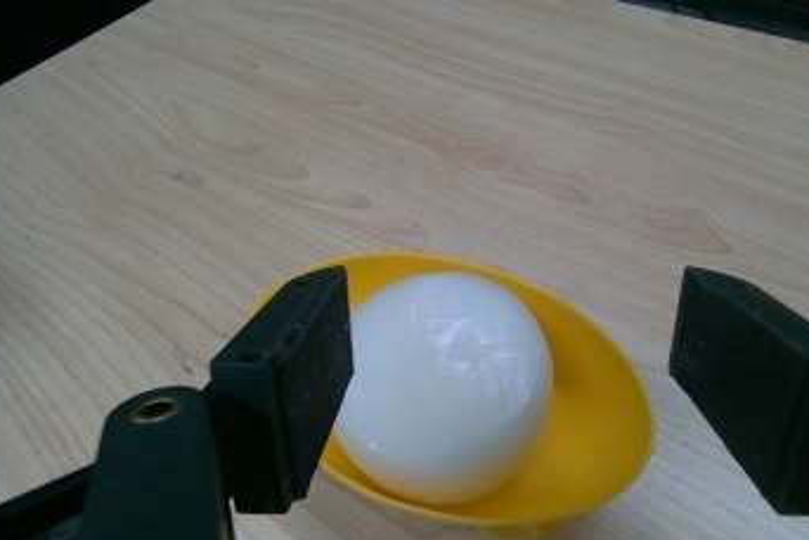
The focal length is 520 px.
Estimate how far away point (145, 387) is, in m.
0.221
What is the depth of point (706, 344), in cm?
9.2
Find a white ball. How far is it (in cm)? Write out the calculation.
Position in the image: (448, 396)
Opposite edges: (429, 502), (465, 272)
Apparent size = sqrt((465 - 429)**2 + (502 - 272)**2) = 233 px
Physical size ~ 6.5 cm
Depth = focal length * physical size / apparent size = 520 * 6.5 / 233 = 14.5 cm
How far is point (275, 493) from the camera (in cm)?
7.2
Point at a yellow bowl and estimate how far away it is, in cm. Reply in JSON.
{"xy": [594, 453], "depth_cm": 14.2}
